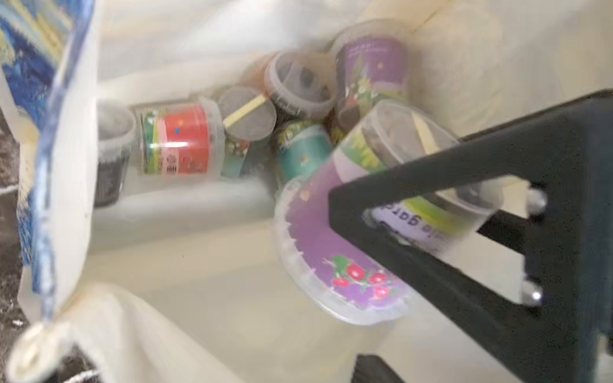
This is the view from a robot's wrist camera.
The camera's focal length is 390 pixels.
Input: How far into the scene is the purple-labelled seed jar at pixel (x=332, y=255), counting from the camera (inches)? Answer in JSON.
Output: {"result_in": 6.4}
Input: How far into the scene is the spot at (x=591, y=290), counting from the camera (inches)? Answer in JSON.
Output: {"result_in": 4.0}
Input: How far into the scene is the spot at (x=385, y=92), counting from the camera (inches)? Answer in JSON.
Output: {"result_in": 13.3}
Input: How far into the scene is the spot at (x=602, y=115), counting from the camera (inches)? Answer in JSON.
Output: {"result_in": 3.7}
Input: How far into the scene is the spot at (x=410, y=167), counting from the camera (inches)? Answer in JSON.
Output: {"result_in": 5.1}
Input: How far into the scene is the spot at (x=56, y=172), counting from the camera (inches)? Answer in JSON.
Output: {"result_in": 2.9}
